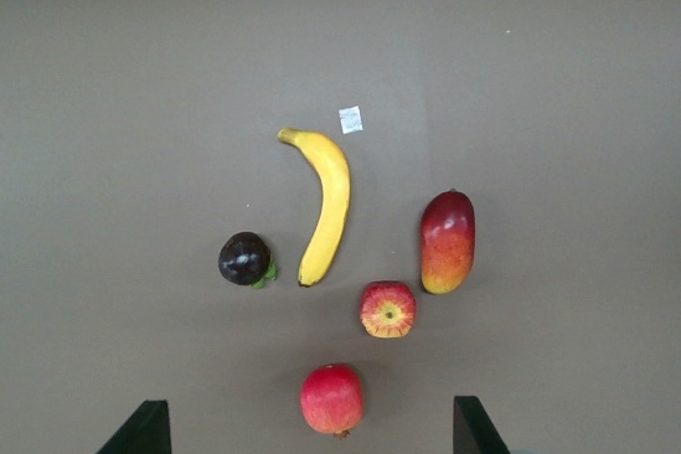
The apple at (388, 308) within 0.9 m of the fingers' ends? Yes or no?
Answer: yes
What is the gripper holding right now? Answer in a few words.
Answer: Nothing, it is empty
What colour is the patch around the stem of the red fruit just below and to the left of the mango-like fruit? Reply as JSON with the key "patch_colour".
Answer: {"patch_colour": "yellow"}
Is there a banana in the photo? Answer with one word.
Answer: Yes
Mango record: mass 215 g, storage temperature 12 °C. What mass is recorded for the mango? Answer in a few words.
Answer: 215 g
